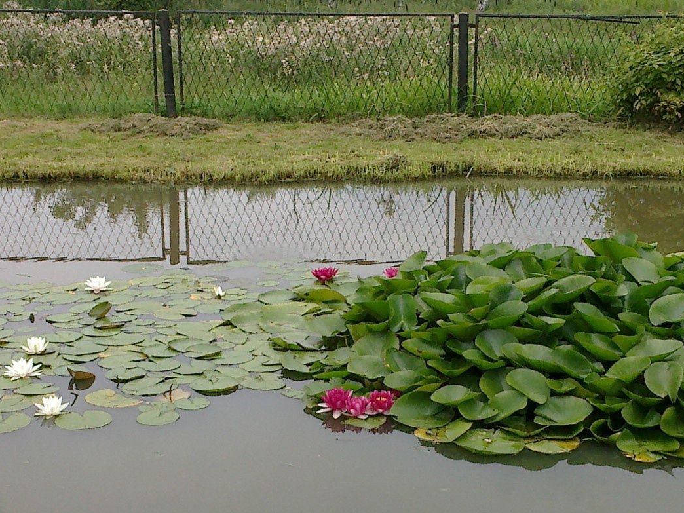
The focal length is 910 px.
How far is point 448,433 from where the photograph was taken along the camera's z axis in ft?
8.34

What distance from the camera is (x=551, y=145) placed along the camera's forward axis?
22.6 ft

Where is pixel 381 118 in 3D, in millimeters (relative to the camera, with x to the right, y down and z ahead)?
(340, -1181, 7878)

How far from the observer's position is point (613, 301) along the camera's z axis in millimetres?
2974

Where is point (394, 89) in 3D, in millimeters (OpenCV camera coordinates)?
(480, -1522, 8367)

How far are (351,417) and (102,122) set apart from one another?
5.58 metres

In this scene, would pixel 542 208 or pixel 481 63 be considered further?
pixel 481 63

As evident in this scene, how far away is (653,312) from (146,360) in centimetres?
164

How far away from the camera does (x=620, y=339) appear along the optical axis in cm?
272

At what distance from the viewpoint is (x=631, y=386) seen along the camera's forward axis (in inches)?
104

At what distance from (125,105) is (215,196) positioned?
3.19m

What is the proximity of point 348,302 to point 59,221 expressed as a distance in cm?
231

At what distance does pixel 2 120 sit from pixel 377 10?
22.1ft

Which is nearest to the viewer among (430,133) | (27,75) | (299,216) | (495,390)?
(495,390)

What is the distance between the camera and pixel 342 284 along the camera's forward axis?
3636mm

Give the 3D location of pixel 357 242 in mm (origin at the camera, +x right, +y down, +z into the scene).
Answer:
(78, -73, 4661)

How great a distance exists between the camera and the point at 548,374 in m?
2.73

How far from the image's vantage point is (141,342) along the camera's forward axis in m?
3.19

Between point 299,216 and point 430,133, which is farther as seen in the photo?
point 430,133

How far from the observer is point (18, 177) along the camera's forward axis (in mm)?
6059

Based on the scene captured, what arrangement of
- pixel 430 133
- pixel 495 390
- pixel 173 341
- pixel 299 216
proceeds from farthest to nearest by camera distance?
pixel 430 133 > pixel 299 216 > pixel 173 341 > pixel 495 390

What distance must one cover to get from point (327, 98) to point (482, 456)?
6052 mm

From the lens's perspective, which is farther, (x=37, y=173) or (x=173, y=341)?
(x=37, y=173)
